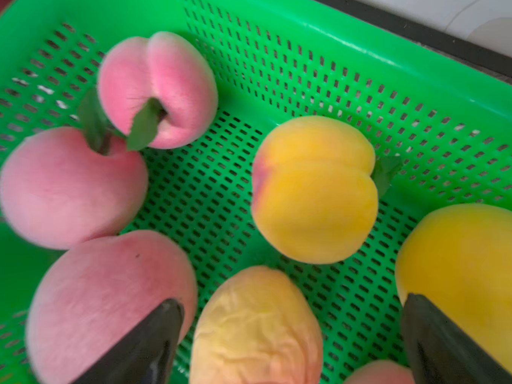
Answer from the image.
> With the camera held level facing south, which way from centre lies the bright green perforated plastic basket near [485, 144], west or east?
west
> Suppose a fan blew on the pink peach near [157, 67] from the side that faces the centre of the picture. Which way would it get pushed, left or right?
left
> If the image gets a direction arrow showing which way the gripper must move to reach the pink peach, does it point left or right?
left
